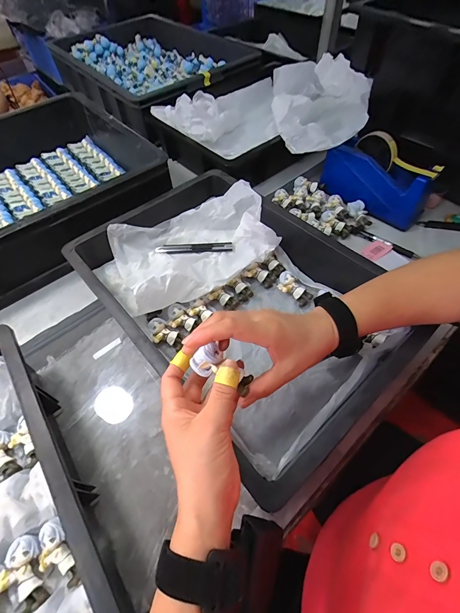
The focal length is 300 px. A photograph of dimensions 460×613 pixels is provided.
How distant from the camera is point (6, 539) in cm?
30.2

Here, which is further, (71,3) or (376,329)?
(71,3)

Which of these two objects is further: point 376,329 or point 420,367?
point 420,367

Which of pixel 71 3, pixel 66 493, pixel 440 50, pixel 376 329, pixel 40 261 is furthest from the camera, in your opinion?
pixel 71 3

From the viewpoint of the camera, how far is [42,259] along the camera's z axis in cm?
50.4

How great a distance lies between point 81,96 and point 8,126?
16.8 cm

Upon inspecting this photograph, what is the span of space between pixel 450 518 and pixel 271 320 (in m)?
0.19

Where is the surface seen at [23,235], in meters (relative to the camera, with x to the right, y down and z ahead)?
(-0.319, -0.109, 0.464)

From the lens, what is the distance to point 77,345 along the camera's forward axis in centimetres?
45.7

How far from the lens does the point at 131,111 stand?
28.52 inches

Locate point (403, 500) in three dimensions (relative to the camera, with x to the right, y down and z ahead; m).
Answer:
(0.141, 0.158, 0.244)

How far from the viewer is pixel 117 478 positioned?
358mm

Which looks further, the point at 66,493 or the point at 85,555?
the point at 66,493

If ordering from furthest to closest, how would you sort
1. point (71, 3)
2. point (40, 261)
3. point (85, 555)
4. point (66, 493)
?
1. point (71, 3)
2. point (40, 261)
3. point (66, 493)
4. point (85, 555)

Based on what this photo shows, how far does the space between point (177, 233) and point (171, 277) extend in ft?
0.52

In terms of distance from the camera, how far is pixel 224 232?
0.54 m

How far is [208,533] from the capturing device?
200mm

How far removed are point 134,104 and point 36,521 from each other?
2.605 feet

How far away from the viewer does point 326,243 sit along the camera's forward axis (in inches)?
17.01

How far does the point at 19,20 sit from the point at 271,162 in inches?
66.56

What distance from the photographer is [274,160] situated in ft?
2.03

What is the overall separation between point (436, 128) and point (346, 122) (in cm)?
13.9

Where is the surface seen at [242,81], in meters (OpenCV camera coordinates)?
(0.033, -0.579, 0.774)
